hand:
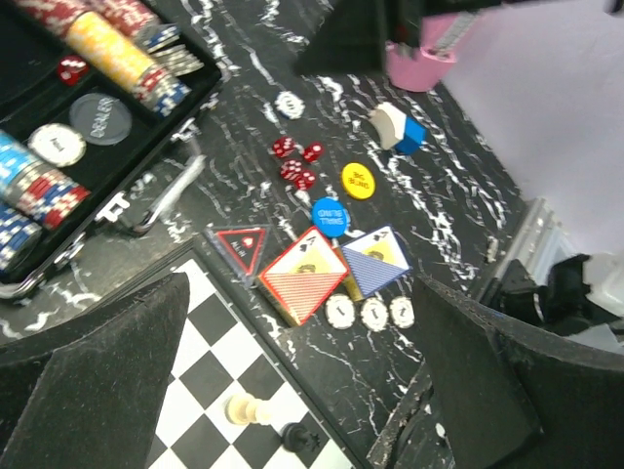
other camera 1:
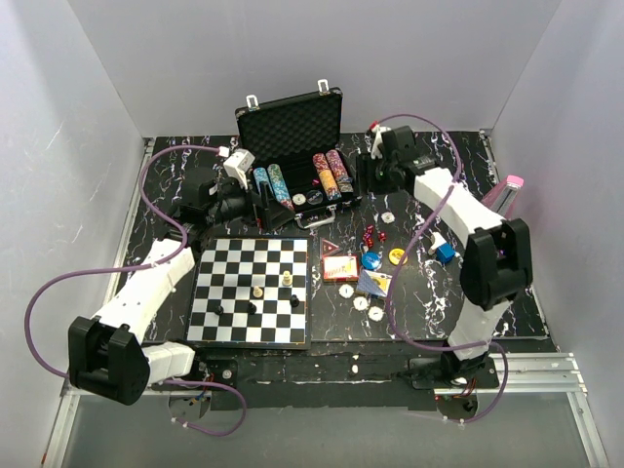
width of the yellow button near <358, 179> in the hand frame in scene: 5.3 cm
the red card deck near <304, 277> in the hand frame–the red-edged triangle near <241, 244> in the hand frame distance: 7.2 cm
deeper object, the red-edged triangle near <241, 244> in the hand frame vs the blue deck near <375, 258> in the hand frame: the blue deck
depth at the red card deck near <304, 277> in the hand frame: 39.8 cm
